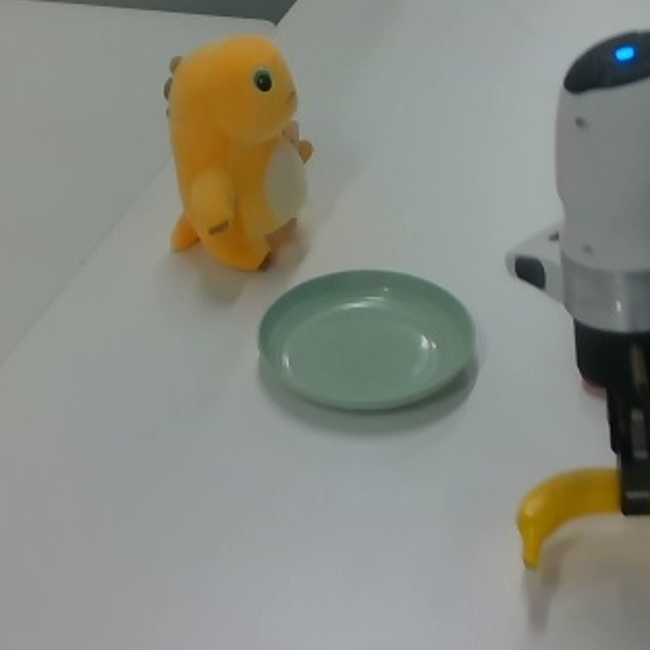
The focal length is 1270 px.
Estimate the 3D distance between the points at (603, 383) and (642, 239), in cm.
12.0
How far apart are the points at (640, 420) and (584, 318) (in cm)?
8.8
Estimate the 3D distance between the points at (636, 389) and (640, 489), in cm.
8.5
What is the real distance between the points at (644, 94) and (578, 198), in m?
0.079
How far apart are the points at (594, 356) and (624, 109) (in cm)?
18.7
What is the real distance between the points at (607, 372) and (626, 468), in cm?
6.6
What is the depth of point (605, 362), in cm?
84.2
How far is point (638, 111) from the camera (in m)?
0.732
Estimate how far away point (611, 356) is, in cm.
83.8
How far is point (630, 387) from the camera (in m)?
0.845
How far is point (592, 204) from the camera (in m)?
0.772
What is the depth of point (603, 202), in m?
0.767
